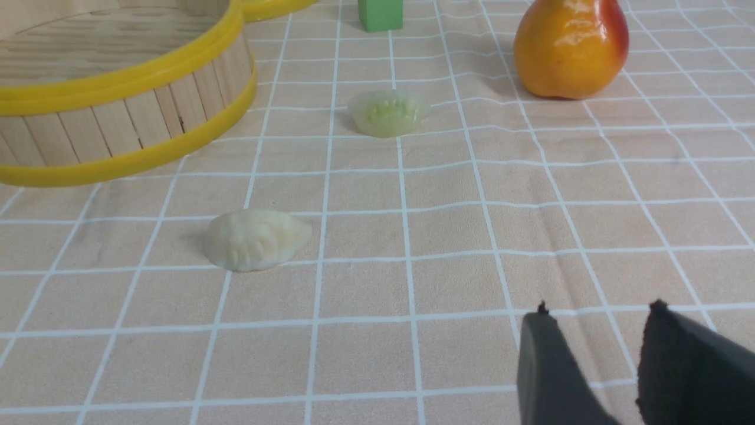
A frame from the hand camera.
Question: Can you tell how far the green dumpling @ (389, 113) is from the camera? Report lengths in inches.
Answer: Approximately 14.8 in.

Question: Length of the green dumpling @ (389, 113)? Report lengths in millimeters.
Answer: Estimated 58 mm.

